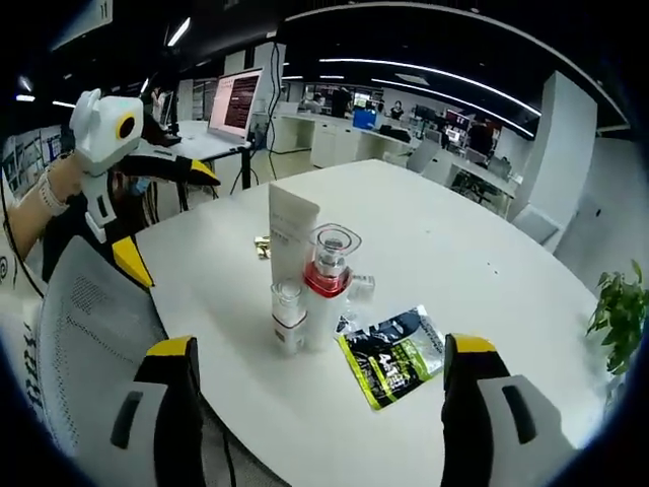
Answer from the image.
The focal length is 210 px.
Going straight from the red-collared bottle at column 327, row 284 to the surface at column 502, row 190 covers 2410 millimetres.
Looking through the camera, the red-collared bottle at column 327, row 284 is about 181 millimetres away.
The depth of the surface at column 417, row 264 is 420 millimetres.
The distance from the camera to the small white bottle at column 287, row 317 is 188 millimetres.
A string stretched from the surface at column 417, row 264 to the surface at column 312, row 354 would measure 290 millimetres.
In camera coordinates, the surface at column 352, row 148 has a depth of 2461 millimetres.
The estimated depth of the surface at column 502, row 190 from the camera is 1580 millimetres.
